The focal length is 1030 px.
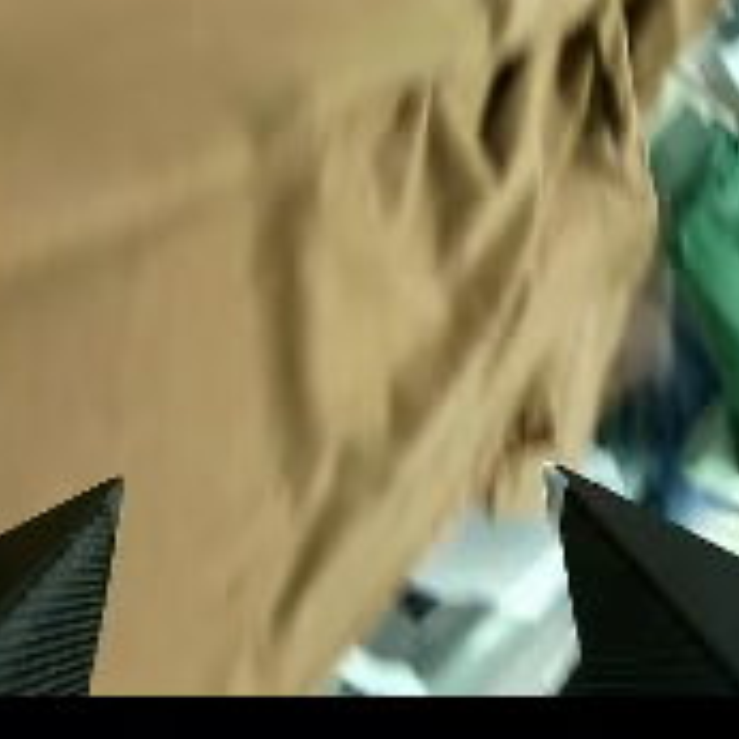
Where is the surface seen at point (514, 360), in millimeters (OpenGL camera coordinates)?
(81, 5, -576)

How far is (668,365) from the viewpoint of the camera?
3.054 ft

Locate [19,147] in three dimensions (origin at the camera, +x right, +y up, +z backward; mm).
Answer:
(-91, 58, -264)

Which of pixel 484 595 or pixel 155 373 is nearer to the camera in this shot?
pixel 155 373

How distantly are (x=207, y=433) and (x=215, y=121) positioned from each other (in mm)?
108

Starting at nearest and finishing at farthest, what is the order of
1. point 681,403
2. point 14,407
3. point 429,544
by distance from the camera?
point 14,407, point 429,544, point 681,403

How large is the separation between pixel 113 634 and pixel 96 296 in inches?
4.66

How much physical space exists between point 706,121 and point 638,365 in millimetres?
211

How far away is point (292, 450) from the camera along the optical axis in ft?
1.336

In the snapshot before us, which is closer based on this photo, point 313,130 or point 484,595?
point 313,130

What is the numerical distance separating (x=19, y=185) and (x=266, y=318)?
0.125 metres

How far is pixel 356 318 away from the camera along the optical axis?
0.425 m

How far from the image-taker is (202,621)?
0.384 metres

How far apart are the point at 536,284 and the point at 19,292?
353 millimetres

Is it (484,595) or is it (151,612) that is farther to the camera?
(484,595)

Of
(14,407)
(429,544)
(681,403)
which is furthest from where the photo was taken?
(681,403)

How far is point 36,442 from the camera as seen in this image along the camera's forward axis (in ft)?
0.960

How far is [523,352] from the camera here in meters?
0.584

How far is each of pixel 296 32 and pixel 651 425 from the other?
2.258ft

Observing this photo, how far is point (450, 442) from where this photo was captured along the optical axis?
532 mm

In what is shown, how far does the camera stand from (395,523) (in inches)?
19.55

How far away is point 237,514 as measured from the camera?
0.387 meters

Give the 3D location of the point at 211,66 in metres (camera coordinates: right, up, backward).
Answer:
(-0.049, 0.095, -0.318)
